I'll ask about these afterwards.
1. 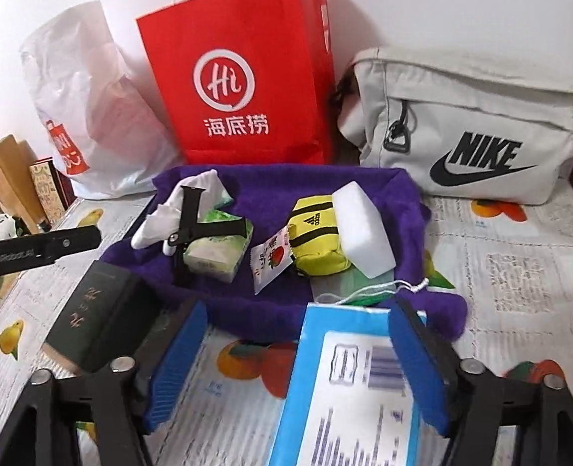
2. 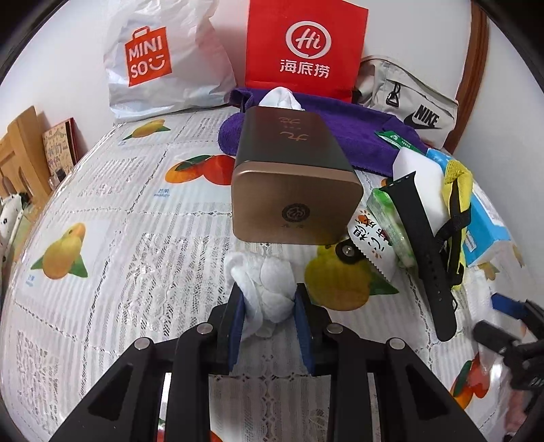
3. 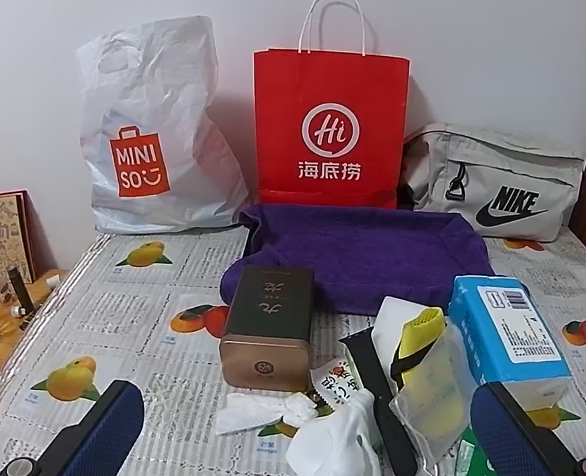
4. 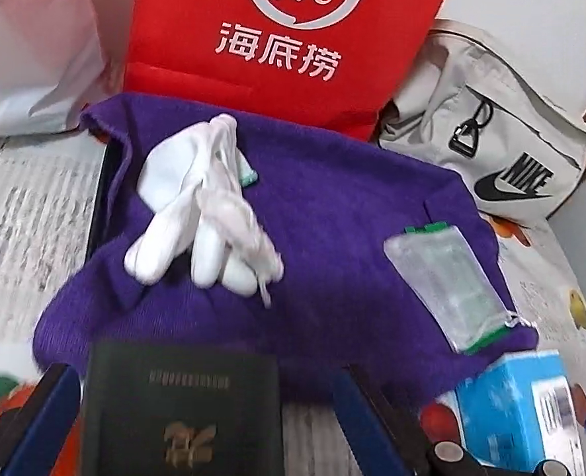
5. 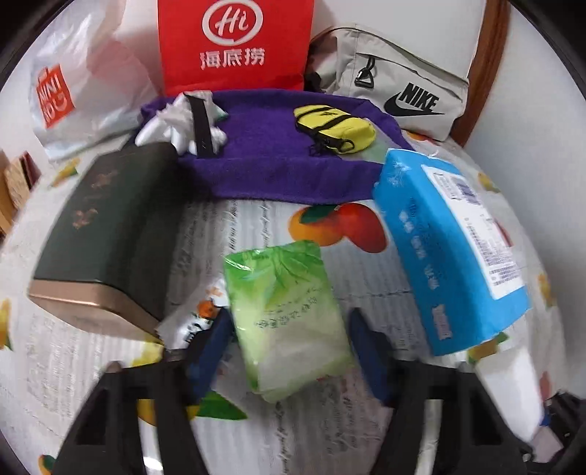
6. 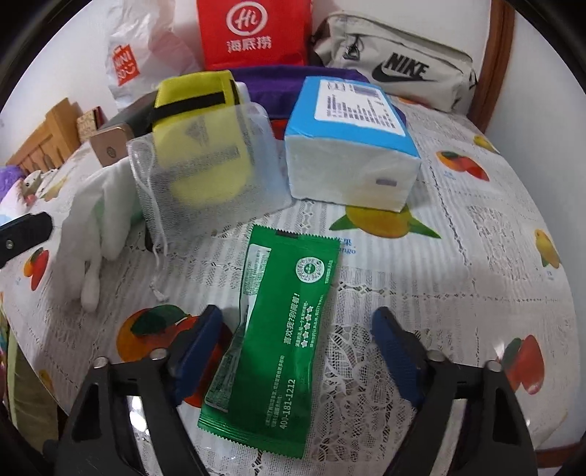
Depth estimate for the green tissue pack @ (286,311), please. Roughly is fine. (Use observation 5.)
11 centimetres
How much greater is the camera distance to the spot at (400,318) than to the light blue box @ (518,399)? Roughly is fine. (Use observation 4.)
7 centimetres
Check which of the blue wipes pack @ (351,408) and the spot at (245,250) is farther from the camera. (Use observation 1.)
the spot at (245,250)
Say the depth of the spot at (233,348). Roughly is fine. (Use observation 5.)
12 centimetres
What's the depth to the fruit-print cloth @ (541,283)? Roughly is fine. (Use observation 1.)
25 centimetres
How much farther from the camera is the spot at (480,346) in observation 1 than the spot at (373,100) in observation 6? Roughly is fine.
6 centimetres
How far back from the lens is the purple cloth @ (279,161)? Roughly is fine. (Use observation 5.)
16 centimetres
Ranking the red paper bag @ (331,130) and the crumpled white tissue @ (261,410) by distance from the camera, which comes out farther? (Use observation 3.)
the red paper bag
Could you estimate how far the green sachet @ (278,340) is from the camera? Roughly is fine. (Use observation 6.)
11 centimetres
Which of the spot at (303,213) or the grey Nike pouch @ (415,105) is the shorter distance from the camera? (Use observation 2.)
the spot at (303,213)
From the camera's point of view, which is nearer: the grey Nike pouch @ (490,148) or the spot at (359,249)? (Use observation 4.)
the spot at (359,249)
